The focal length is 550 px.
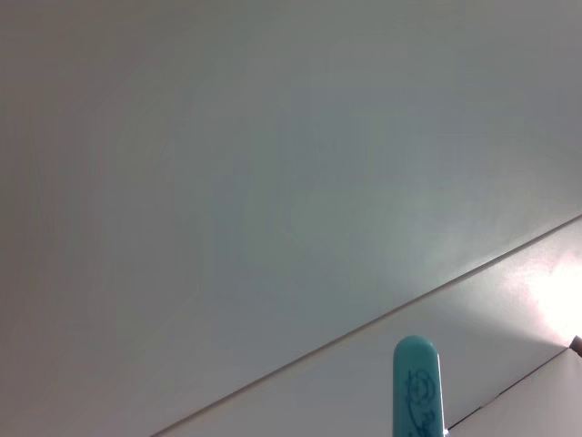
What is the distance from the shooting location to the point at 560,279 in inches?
31.97

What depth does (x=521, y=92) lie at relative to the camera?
1.612 feet

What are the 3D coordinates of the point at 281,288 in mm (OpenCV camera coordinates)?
(-3, 55, 446)

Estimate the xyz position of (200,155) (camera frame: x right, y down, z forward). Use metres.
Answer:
(-0.051, -0.039, 0.334)

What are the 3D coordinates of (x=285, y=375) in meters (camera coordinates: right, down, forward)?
(0.000, 0.145, 0.519)

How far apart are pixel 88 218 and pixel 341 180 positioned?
0.613 feet

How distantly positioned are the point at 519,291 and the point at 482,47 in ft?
1.388

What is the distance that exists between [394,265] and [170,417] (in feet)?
0.788

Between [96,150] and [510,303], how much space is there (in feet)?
2.048

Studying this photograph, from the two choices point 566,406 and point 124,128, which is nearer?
point 124,128

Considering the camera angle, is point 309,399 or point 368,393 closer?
point 309,399

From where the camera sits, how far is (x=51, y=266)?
0.319 m

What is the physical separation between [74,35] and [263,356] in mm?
312

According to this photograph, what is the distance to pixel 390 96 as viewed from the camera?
400 millimetres

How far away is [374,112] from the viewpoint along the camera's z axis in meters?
0.399

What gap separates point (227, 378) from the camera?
0.471 meters

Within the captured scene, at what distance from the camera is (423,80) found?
41.1 centimetres

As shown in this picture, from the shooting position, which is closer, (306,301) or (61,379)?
(61,379)

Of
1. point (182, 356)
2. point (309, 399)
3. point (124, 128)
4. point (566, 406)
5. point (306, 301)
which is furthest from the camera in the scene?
point (566, 406)

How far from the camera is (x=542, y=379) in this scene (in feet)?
3.259

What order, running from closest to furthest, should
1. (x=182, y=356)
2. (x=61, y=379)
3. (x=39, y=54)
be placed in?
(x=39, y=54)
(x=61, y=379)
(x=182, y=356)

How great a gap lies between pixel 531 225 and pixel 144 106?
510mm

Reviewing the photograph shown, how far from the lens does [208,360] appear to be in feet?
1.456
